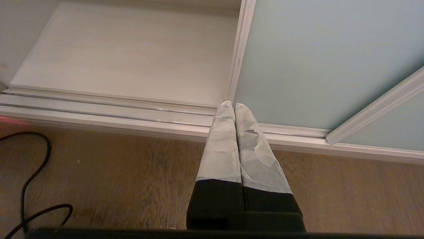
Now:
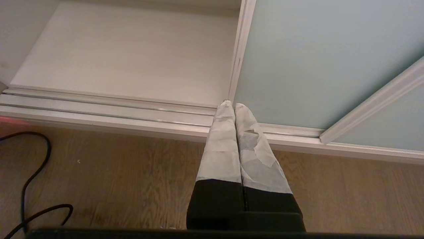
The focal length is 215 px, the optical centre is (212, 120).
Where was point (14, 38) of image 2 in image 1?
[14, 37]
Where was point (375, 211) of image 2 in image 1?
[375, 211]
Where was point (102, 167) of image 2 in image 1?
[102, 167]
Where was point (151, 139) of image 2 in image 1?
[151, 139]
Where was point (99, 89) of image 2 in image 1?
[99, 89]
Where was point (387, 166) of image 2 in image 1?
[387, 166]
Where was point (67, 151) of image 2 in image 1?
[67, 151]
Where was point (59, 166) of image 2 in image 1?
[58, 166]
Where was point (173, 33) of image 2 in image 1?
[172, 33]
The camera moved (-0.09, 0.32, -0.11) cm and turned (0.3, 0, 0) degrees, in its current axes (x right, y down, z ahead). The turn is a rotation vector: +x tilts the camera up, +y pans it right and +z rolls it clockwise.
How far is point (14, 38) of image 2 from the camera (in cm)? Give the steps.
Same point in image 1: (14, 37)
Lens distortion: small
Without the rotation = (14, 37) rotated by (-0.3, 0, 0) degrees = (14, 38)
Parallax in x = 14 - 14 = 0 px, too small to triangulate
Depth by eye ≈ 70.4 cm
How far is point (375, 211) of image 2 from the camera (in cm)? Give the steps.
Same point in image 1: (375, 211)
Lens distortion: small
Without the rotation = (375, 211) rotated by (-0.3, 0, 0) degrees = (375, 212)
Parallax in y = 212 - 211 = 1 px, too small to triangulate
Depth by eye ≈ 69.4 cm
